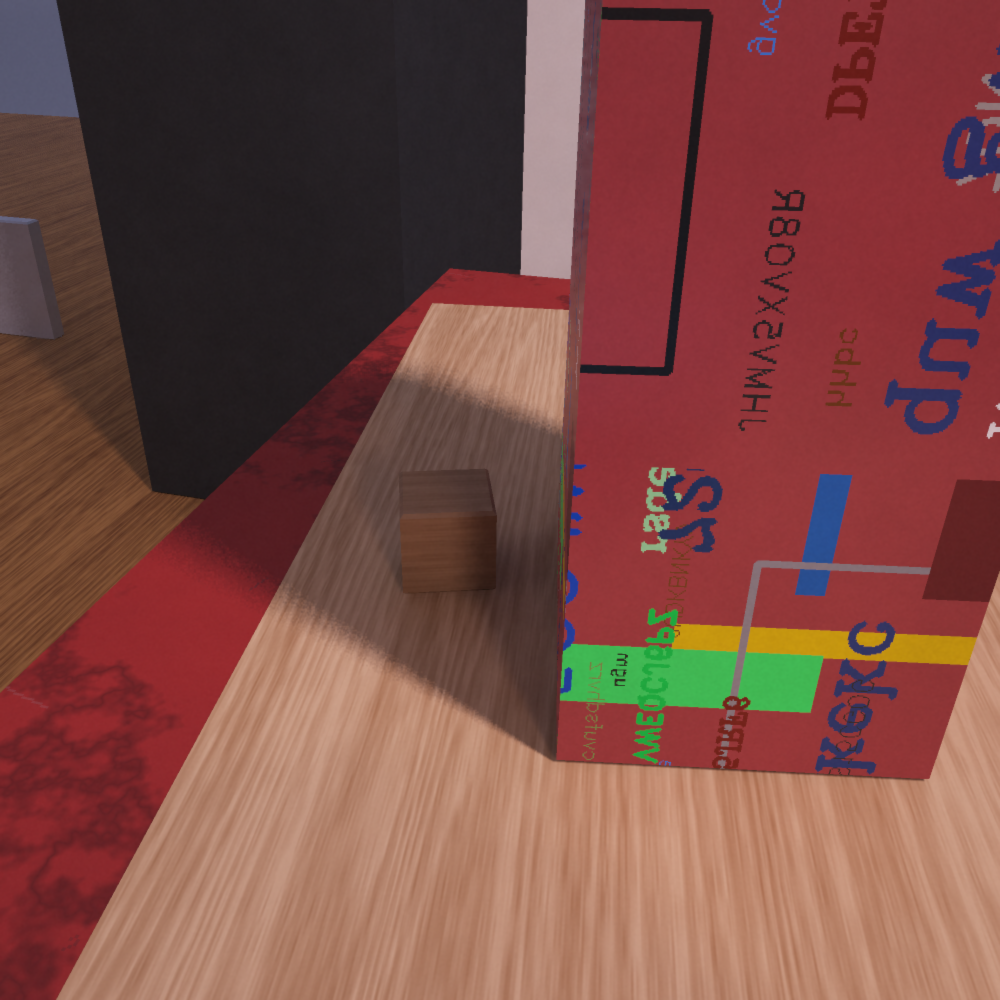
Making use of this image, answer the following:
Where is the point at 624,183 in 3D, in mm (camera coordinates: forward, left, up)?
(120, -16, 40)

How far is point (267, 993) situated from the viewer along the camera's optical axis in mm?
133

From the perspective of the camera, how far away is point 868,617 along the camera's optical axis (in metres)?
0.152

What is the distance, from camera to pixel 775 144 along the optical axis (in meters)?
0.117

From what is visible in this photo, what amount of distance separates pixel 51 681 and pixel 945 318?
0.569ft

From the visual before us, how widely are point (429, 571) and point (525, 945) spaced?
3.56 inches

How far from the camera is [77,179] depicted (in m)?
3.665

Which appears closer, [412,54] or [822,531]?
[822,531]

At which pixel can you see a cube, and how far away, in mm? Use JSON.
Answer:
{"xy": [447, 531], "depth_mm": 208}

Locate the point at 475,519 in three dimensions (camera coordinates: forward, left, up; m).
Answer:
(0.207, 0.005, -0.004)

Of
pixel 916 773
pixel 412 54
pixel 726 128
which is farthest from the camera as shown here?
pixel 412 54

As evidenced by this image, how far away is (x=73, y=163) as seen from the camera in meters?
3.932

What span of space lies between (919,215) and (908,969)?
10.6 cm

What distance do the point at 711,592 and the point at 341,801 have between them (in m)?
0.073

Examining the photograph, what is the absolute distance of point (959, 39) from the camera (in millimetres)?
110

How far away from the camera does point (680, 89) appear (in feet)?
0.376

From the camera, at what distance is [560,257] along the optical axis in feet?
2.062

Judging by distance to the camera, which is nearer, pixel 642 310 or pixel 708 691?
pixel 642 310
